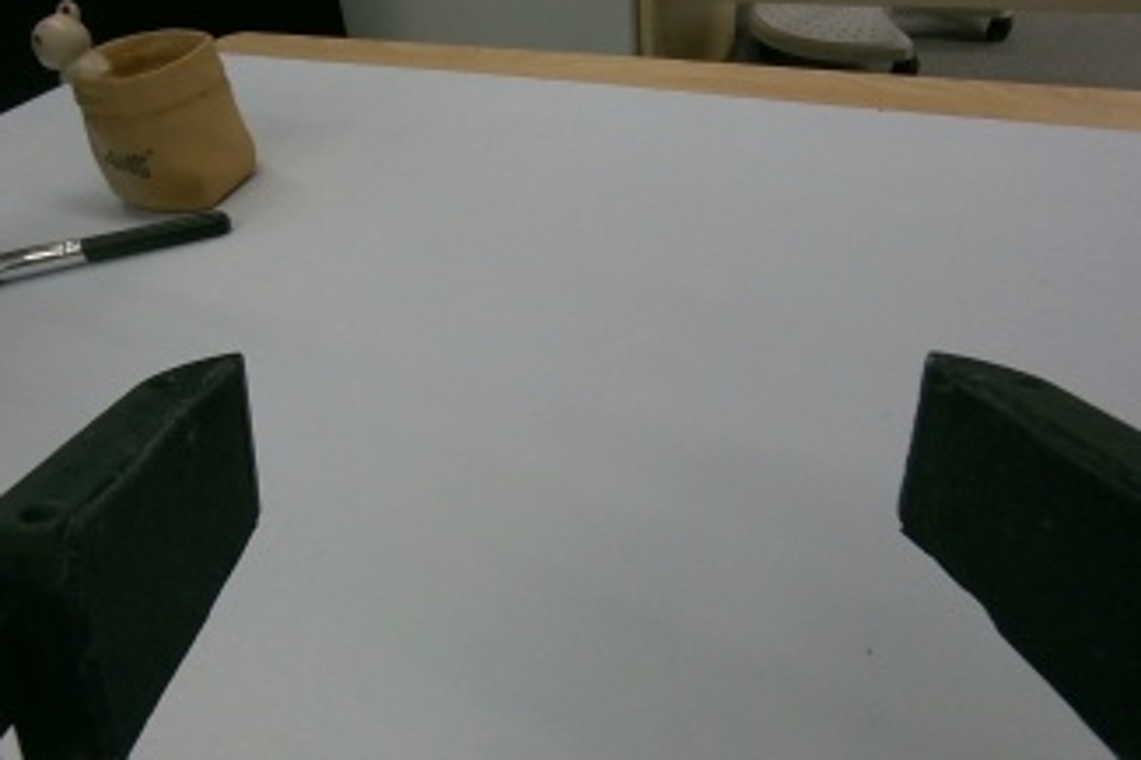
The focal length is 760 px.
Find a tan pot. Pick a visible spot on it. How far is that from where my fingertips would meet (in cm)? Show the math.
Where the fingertips would meet: pixel (569, 383), depth ≈ 11.2 cm
Tan pot: pixel (169, 134), depth ≈ 38.3 cm
Ahead = object depth - fingertip depth = 38.3 - 11.2 = 27.1 cm
Right of the fingertips ≈ -18.1 cm
Down from the fingertips ≈ -10.9 cm
Total distance = √(ahead² + right² + down²) = √(27.1² + (-18.1)² + (-10.9)²) = 34.4 cm
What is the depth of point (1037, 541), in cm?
7.7
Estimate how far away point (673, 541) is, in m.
0.216
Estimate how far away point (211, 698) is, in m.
0.199
